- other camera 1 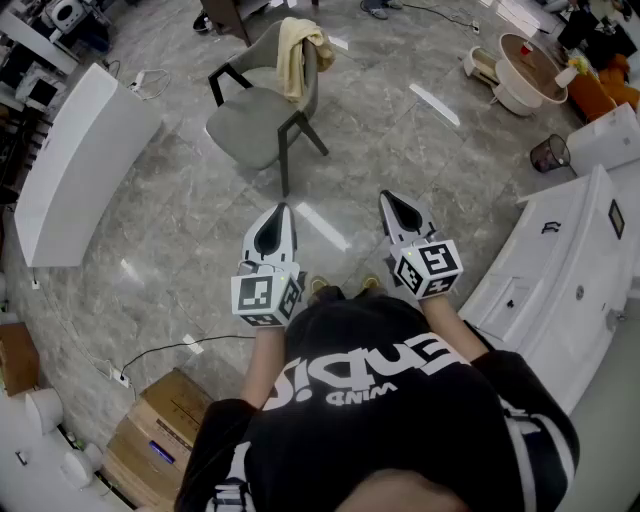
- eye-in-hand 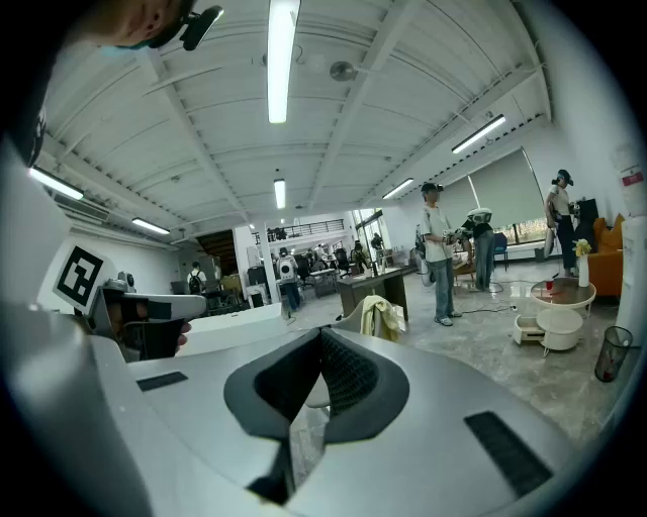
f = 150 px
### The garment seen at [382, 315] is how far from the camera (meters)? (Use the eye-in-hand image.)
0.71 metres.

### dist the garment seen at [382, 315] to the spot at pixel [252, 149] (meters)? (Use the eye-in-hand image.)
2.57 metres.

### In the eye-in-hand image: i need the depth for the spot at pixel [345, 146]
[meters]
2.22 metres.

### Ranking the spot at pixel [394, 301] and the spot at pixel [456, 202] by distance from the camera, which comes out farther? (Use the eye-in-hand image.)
The spot at pixel [456, 202].

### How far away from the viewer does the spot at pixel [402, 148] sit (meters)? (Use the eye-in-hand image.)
2.40 metres.

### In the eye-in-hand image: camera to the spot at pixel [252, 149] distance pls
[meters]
1.86 metres.

